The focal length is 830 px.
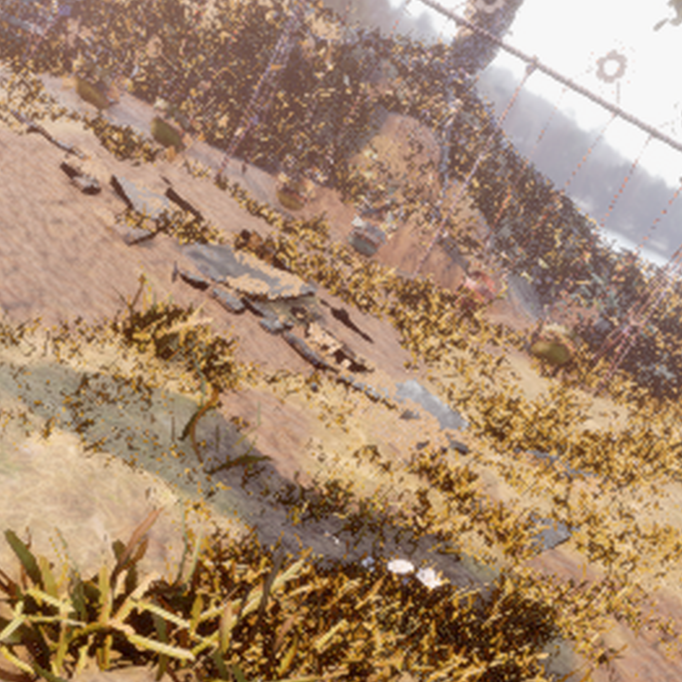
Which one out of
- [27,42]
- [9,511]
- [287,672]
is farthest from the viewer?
[27,42]

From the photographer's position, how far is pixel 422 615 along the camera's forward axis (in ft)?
25.4

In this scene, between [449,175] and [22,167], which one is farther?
[449,175]

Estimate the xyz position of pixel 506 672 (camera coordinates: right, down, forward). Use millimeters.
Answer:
(1566, 3132, 7477)

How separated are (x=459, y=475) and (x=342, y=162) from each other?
21281 mm

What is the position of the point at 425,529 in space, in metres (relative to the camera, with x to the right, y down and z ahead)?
(1.01, 2.31, 9.87)

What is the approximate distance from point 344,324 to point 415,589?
9.49 m

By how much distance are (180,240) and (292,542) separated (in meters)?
9.81

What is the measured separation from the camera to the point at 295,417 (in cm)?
1103

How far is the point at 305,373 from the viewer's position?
44.3 feet

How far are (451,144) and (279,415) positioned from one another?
24.6m

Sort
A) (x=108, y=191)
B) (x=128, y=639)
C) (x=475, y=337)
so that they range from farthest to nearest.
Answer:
(x=475, y=337)
(x=108, y=191)
(x=128, y=639)

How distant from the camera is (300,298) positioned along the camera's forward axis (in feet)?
57.0

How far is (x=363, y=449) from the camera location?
441 inches

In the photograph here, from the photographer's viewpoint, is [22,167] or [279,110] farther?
[279,110]

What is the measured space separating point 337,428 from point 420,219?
18.9 m

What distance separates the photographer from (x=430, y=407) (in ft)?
49.6

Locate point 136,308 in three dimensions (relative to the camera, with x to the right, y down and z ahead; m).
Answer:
(-3.02, -0.39, 12.46)

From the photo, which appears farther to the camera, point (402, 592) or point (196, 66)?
point (196, 66)

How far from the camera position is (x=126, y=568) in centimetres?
542

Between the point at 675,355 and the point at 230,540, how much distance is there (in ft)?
104

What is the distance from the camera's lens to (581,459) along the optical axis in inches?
597

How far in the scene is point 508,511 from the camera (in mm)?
10929
